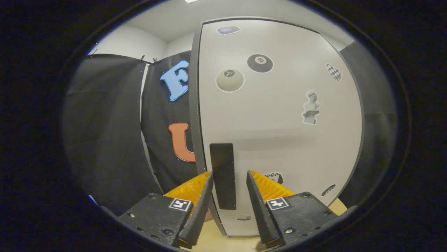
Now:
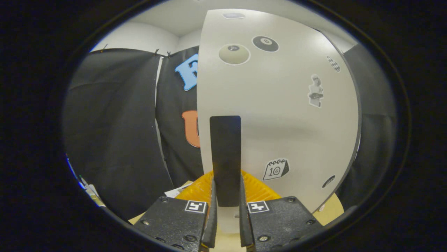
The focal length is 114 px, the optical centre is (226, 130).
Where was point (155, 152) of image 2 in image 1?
[144, 165]
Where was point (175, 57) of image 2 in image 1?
[161, 64]
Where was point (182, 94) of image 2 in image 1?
[168, 104]
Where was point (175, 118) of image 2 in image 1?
[162, 130]
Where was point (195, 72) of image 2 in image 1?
[181, 80]
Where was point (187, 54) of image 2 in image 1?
[173, 61]
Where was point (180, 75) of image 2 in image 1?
[165, 84]
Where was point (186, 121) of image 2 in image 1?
[173, 134]
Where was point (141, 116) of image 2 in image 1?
[128, 128]
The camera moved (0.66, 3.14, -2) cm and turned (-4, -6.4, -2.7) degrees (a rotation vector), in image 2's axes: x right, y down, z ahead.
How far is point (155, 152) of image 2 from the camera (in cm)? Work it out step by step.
In image 1: (144, 165)
Lens distortion: too large to triangulate
Estimated depth: about 79.2 cm
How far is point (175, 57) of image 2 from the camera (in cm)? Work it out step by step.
In image 1: (161, 64)
Lens distortion: too large to triangulate
Estimated depth: about 79.5 cm
